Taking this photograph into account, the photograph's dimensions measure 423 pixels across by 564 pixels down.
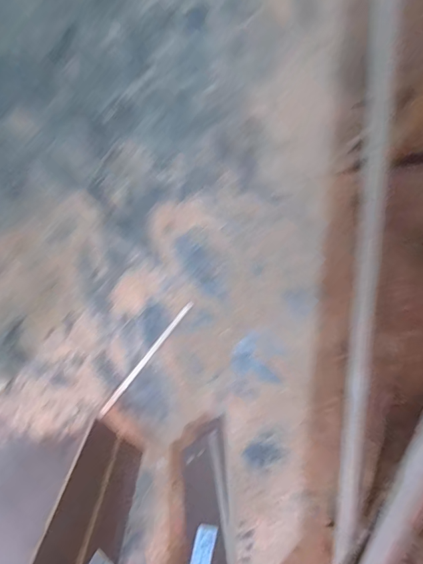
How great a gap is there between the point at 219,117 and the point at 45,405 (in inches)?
36.78

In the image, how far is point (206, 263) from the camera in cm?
107.7

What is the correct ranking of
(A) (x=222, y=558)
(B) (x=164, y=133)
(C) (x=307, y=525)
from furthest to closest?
(B) (x=164, y=133)
(C) (x=307, y=525)
(A) (x=222, y=558)

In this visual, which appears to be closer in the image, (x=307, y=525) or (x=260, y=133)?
(x=307, y=525)

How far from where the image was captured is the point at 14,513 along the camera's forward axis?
1020 mm

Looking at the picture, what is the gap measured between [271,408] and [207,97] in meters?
0.914

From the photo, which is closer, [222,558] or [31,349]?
[222,558]

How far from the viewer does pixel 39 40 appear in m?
1.262

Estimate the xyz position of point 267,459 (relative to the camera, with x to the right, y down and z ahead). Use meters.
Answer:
(0.140, 0.443, 0.990)

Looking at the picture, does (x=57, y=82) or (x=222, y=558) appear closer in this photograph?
(x=222, y=558)

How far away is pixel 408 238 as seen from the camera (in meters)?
1.142

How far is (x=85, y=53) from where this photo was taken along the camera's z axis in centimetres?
124.3

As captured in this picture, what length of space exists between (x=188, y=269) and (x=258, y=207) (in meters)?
0.262

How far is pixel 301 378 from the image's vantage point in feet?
3.339

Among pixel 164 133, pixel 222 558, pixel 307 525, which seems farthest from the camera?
pixel 164 133

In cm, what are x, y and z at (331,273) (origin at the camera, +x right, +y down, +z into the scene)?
(30.4, -2.3, 100.8)

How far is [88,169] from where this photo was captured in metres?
1.136

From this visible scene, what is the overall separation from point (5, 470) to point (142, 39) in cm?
130.5

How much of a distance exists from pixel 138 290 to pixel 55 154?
0.470m

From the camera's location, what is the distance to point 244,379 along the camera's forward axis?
1031 millimetres

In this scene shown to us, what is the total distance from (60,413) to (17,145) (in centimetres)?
76.1

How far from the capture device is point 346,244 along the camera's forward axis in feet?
3.259

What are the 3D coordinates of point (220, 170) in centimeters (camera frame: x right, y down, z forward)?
(2.6, -31.7, 112.8)
